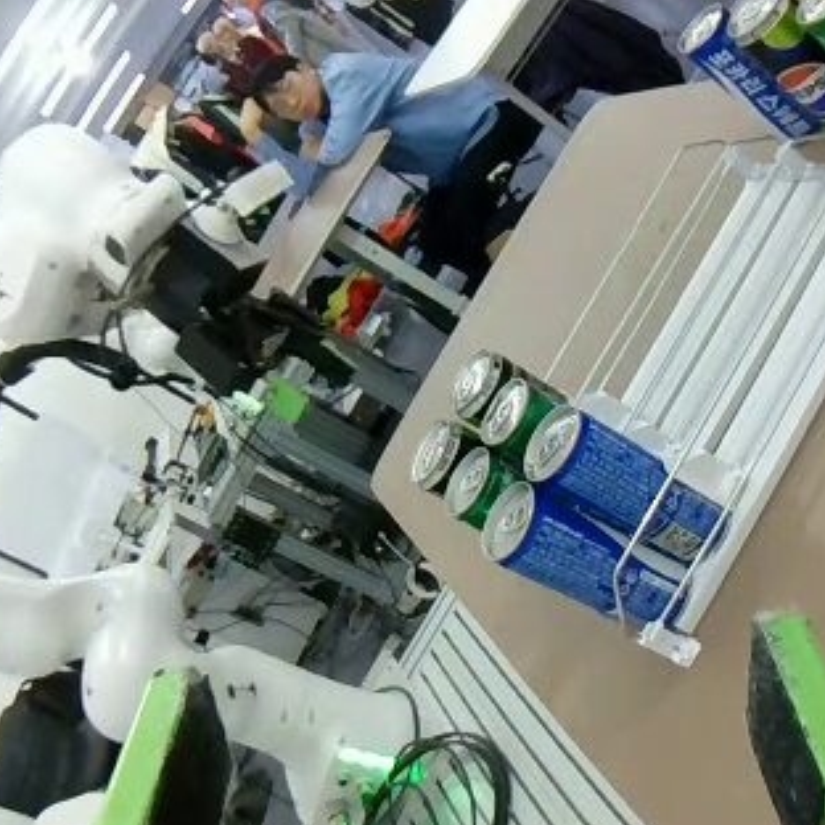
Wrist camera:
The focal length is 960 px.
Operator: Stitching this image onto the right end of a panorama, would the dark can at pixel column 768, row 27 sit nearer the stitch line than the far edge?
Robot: no
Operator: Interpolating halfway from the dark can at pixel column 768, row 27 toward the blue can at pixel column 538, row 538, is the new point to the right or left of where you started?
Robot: left
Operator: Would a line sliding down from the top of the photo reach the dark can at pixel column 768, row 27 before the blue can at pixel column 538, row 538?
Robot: yes
